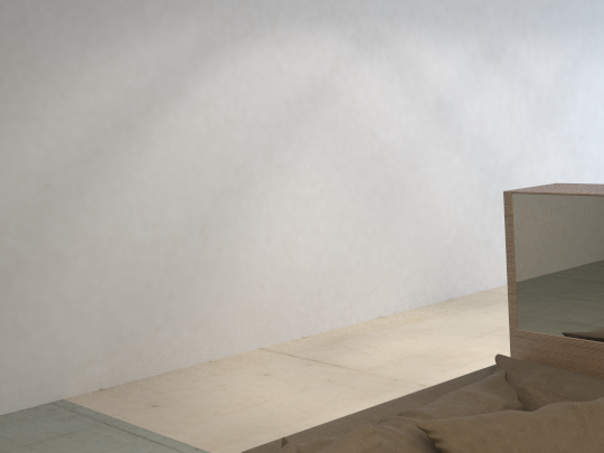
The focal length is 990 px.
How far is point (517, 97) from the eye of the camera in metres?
6.67

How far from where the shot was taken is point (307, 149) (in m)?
5.37

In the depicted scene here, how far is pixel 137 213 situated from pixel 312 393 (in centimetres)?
117

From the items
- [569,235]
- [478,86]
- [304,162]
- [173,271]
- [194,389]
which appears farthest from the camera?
[478,86]

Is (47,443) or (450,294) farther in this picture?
(450,294)

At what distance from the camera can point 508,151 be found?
6624 mm

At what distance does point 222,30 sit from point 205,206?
2.92 feet

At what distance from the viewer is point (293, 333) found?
5.37 meters

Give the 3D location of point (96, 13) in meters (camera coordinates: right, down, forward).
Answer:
(-0.94, -0.97, 4.43)

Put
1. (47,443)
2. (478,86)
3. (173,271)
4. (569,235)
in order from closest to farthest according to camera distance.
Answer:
1. (569,235)
2. (47,443)
3. (173,271)
4. (478,86)

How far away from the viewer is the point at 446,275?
624 centimetres

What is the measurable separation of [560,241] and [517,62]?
4.66 m

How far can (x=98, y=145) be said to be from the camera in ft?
14.7

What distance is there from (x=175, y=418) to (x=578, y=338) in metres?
2.24

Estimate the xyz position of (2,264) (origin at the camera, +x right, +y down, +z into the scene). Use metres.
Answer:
(-1.27, 0.16, 4.20)

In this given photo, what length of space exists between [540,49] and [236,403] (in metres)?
3.78

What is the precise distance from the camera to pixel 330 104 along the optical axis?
5472mm

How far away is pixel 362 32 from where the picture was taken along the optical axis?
18.4 ft

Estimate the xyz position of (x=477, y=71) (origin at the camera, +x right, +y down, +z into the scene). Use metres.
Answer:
(1.13, -1.01, 6.36)

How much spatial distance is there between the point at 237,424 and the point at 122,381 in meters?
0.89

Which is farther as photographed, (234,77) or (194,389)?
(234,77)

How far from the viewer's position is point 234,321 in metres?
5.08

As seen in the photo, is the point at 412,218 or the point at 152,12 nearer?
the point at 152,12
